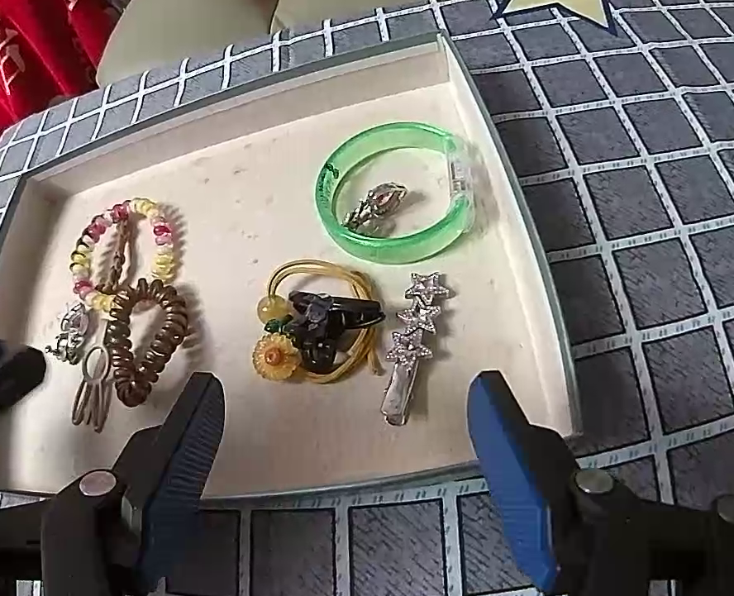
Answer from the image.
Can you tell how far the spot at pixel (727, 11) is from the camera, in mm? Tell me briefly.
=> Somewhere near 251 mm.
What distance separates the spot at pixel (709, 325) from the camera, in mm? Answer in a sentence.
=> That's 173 mm.
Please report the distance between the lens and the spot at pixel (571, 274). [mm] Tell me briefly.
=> Approximately 200 mm.
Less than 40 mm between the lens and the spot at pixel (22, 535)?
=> No.
